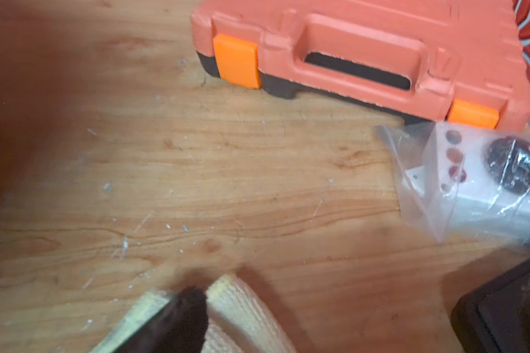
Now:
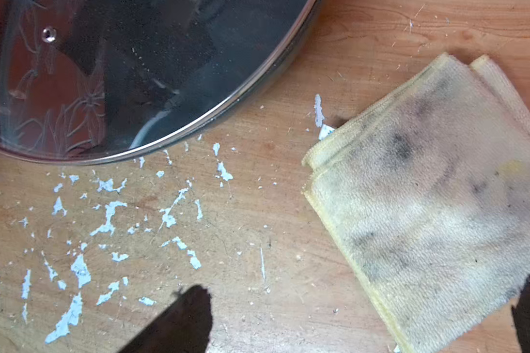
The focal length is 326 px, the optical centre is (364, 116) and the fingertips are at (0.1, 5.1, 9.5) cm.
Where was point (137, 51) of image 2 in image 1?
out of view
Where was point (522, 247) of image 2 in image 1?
out of view
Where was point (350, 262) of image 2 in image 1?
out of view
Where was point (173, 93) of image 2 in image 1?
out of view
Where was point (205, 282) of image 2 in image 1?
out of view
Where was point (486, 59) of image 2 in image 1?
[228, 281]
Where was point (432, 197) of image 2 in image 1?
out of view
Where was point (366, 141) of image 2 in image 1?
out of view
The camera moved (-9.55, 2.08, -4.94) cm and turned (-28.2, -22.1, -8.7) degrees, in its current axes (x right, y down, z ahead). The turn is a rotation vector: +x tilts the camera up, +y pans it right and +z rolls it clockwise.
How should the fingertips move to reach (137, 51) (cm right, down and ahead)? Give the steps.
In image 1: out of view, so can't triangulate
Depth by eye ≈ 20.7 cm
Right of the camera ≈ -14.4 cm
Down from the camera ≈ -3.8 cm
Offset = (right, down, depth) - fingertips = (-14.4, -3.8, 20.7) - (0.1, 5.1, 9.5) = (-14.5, -8.9, 11.2) cm
Would the fingertips close on that exact spot? no
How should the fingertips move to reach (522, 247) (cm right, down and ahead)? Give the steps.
In image 1: out of view, so can't triangulate
Depth by eye ≈ 21.8 cm
Right of the camera ≈ 10.6 cm
Down from the camera ≈ 8.2 cm
Offset = (right, down, depth) - fingertips = (10.6, 8.2, 21.8) - (0.1, 5.1, 9.5) = (10.5, 3.1, 12.3) cm
Would the fingertips close on that exact spot? no
